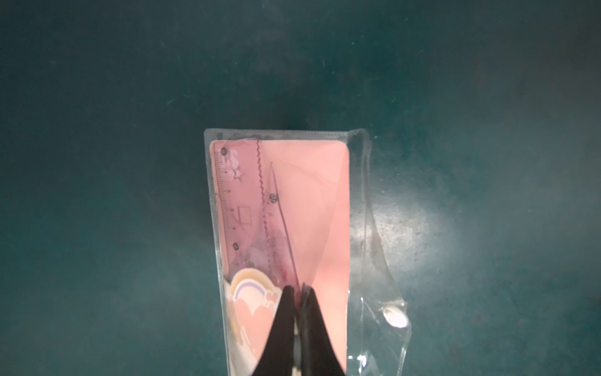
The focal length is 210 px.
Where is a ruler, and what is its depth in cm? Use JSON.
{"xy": [255, 240], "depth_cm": 10.9}
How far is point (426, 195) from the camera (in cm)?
12.5
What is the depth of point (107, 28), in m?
0.106
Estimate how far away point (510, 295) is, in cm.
13.9
